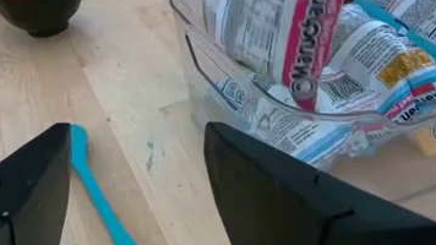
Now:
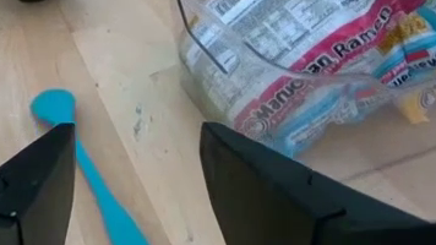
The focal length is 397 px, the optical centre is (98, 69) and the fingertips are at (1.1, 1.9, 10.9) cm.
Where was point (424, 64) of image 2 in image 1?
[431, 97]
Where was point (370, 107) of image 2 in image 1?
[380, 140]
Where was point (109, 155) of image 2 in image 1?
[123, 190]
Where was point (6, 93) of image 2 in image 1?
[20, 128]
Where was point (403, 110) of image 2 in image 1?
[416, 142]
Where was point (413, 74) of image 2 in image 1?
[420, 107]
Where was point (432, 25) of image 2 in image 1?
out of view
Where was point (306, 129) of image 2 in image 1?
[317, 161]
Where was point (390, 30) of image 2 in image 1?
[393, 63]
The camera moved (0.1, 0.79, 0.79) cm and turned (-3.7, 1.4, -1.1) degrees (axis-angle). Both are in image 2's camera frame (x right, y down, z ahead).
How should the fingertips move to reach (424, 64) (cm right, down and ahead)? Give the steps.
Match in image 1: (431, 97)
Lens distortion: small, but the point shifts too little to triangulate reliably
Depth ≈ 23.6 cm
Right of the camera ≈ 19.6 cm
Down from the camera ≈ -0.3 cm
From the fingertips = (right, down, depth) - fingertips = (19.6, -0.3, 23.6) - (1.1, 1.9, 10.9) = (18.5, -2.2, 12.7) cm
Is that point where the fingertips would close? no
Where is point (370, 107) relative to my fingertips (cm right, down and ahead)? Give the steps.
Match in image 1: (380, 140)
Lens distortion: small
Corrected for the turn = (380, 140) rotated by (3.7, -1.4, 1.1) degrees = (362, 118)
Shift in y = 118 - 107 = 11 px
Pixels from centre = 118 - 69 = 49 px
Depth = (focal length * move down - pixels from centre * move ahead) / shift = (397 * 0.79 - 49 * 0.79) / 11 = (313.63 - 38.71) / 11 = 274.92 / 11 = 25.0 cm
Right of the camera ≈ 17.3 cm
Down from the camera ≈ 2.4 cm
From the fingertips = (right, down, depth) - fingertips = (17.3, 2.4, 25.0) - (1.1, 1.9, 10.9) = (16.2, 0.5, 14.1) cm
Is that point where the fingertips would close? no
